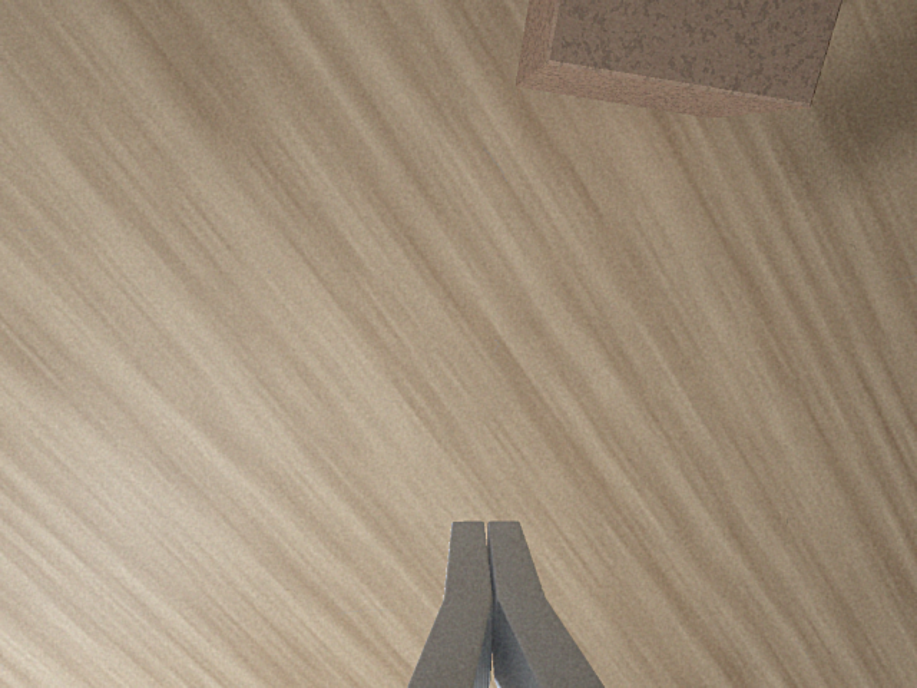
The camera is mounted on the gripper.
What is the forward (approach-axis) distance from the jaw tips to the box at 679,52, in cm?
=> 3.0
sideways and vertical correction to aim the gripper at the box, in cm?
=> right: 4.6; up: 11.7
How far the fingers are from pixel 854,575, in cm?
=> 20.7
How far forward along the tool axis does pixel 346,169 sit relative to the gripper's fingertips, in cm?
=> 8.8
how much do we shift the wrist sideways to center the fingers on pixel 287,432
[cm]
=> left: 7.0
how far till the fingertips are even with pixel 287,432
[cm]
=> 8.9
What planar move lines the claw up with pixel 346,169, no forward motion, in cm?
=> left: 4.2; up: 8.9
